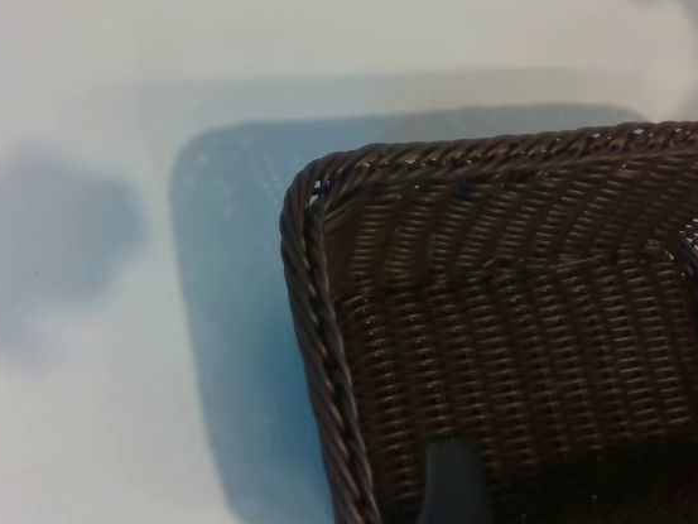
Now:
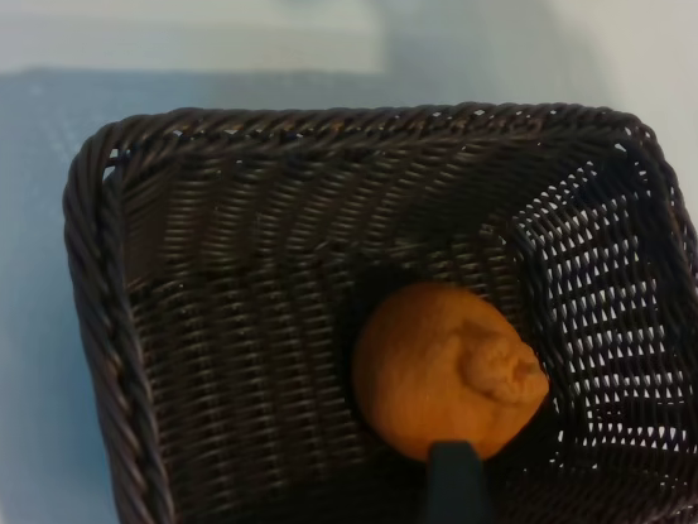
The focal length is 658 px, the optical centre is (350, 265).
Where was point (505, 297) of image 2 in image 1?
[674, 310]
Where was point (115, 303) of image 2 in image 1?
[321, 304]
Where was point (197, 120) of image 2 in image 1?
[382, 153]
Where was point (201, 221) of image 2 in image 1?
[383, 241]
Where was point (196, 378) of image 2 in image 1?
[380, 380]
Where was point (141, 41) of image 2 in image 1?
[330, 94]
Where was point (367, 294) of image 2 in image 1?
[534, 308]
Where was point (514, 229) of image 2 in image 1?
[681, 243]
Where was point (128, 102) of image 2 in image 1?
[320, 146]
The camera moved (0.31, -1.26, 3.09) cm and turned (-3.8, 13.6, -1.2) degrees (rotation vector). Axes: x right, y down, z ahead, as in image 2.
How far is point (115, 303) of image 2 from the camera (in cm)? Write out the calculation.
Same point in image 1: (321, 304)
Lens distortion: small
Corrected for the turn = (321, 304) rotated by (3.8, -13.6, 1.2) degrees = (160, 258)
Parallax in x = 160 - 115 = 45 px
Pixels from centre = 160 - 350 = -190 px
Depth = (focal length * move right - pixels from centre * move ahead) / parallax = (658 * 0.31 - (-190) * 3.09) / 45 = (203.98 - (-587.1)) / 45 = 791.08 / 45 = 17.6 cm
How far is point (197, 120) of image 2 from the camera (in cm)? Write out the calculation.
Same point in image 1: (382, 153)
Lens distortion: small
Corrected for the turn = (382, 153) rotated by (3.8, -13.6, 1.2) degrees = (227, 104)
Parallax in x = 227 - 197 = 30 px
Pixels from centre = 227 - 350 = -123 px
Depth = (focal length * move right - pixels from centre * move ahead) / parallax = (658 * 0.31 - (-123) * 3.09) / 30 = (203.98 - (-380.07)) / 30 = 584.05 / 30 = 19.5 cm
